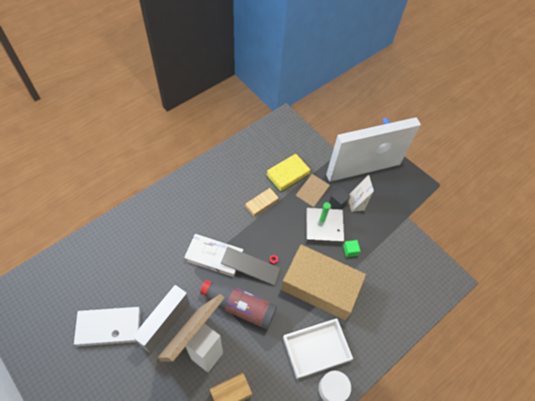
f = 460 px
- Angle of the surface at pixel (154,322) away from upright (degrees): 89
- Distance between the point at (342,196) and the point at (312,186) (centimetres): 8.1
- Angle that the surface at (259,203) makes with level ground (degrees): 1
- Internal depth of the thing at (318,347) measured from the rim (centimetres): 1.8
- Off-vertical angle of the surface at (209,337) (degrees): 90
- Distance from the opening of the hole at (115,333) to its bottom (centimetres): 1.6
